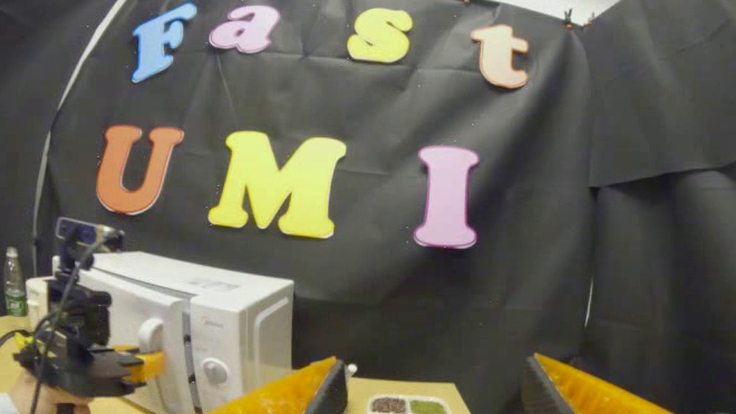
1. What depth does the camera see the microwave located at (x=226, y=319) at? (Unit: mm) Number only.
440
2. Camera-to-spot at pixel (x=230, y=27) range? (Unit: mm) Number only.
1026
3. I want to know how far the spot at pixel (x=133, y=289) is from the camera. (Unit: mm) Number only.
470
4. What's the distance to the spot at pixel (x=406, y=192) from the camera position? (Unit: mm) Number only.
944
5. Please verify whether the lens is less than 200 mm from the spot at pixel (x=187, y=375). Return a boolean.
False
6. Give the 3D distance separating the microwave located at (x=226, y=319) and the spot at pixel (x=187, y=375). (Unit: mm) Number only.
136
7. What's the distance from my viewpoint to the spot at pixel (x=564, y=106)? (Unit: mm) Number only.
938
